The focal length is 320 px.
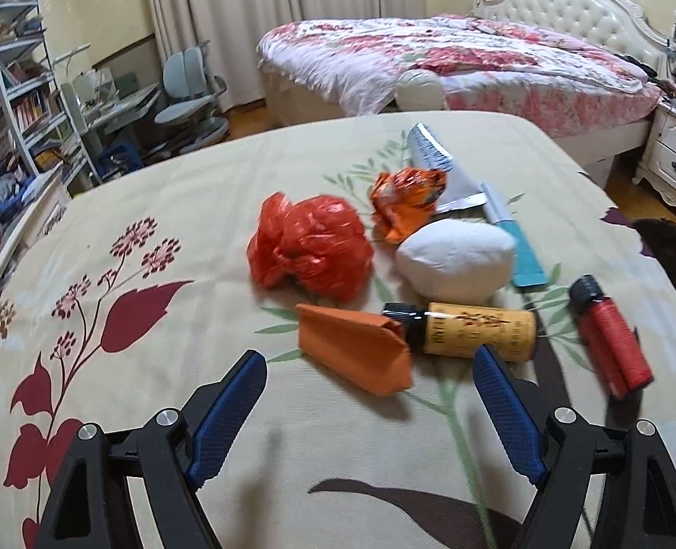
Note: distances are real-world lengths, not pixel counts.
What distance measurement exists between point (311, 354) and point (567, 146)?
110.1 cm

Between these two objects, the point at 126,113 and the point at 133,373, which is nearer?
the point at 133,373

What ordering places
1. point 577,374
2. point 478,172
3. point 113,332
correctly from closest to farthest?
point 577,374
point 113,332
point 478,172

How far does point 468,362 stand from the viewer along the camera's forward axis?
135mm

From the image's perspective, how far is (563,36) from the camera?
1.000 m

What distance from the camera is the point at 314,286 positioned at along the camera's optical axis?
15.6 centimetres

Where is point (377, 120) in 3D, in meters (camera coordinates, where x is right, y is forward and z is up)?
(0.043, 0.336, 0.180)

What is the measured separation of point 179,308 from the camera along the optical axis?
18.5 centimetres

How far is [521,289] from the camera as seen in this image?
156mm

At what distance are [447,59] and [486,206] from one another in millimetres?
563

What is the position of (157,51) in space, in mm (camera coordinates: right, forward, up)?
(-1577, 1822, 1838)

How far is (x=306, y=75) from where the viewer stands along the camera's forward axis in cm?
84.4

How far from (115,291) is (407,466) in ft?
0.779

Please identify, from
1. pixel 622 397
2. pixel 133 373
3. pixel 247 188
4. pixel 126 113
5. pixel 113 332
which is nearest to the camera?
pixel 622 397

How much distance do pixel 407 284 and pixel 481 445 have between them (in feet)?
0.307

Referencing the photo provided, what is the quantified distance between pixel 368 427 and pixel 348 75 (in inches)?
26.65

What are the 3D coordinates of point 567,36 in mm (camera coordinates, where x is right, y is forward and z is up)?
(1218, 996, 1319)

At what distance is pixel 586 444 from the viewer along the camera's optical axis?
0.051m

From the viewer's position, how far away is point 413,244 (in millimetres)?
149

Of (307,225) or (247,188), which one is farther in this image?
(247,188)

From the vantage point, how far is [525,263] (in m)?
0.162

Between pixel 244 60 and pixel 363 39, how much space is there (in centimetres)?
181.6
